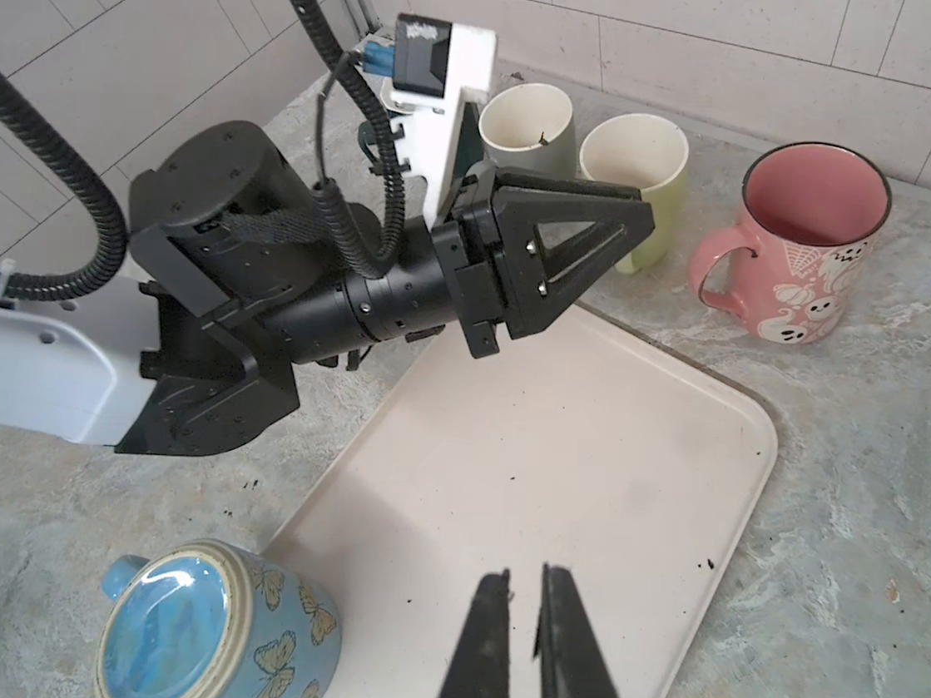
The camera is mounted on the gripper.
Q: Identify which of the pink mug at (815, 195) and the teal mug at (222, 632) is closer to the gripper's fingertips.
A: the teal mug
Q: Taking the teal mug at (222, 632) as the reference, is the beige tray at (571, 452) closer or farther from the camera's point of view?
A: farther
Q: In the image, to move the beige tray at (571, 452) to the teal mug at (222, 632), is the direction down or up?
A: down
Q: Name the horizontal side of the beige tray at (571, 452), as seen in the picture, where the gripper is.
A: left
